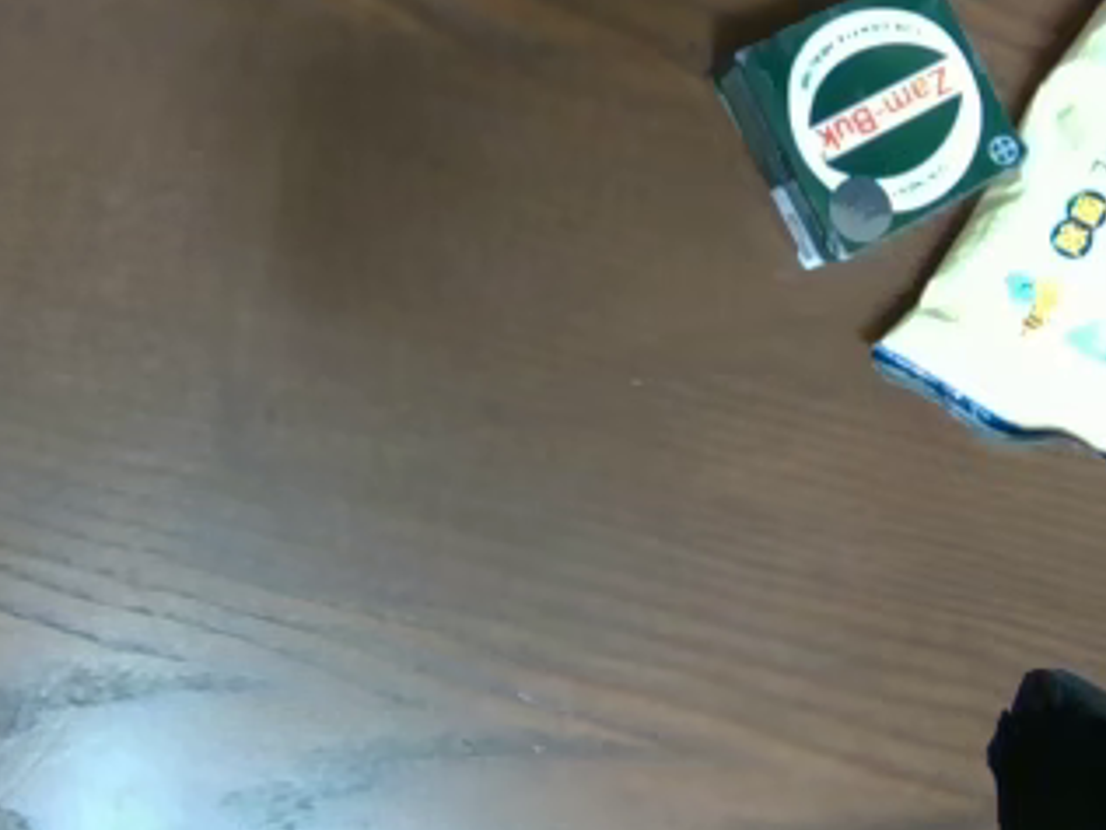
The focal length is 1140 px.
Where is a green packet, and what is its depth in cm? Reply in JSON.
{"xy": [859, 92], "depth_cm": 30.6}
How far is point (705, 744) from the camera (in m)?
0.315
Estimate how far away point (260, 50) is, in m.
0.313
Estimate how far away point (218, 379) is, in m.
0.306
